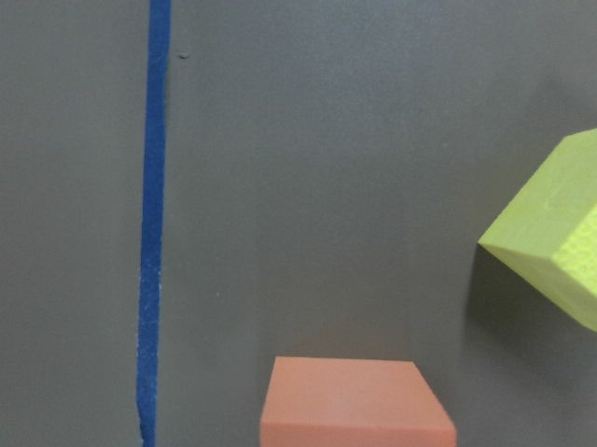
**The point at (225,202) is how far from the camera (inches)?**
7.8 in from the camera.

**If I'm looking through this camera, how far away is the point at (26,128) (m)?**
It's 0.201 m away.

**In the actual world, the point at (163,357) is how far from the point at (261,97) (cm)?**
Around 12.9 cm.

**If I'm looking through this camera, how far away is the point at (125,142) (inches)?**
7.8 in, roughly.

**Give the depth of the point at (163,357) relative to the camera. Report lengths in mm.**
The depth is 202 mm.

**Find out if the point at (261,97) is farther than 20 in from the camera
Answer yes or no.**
no

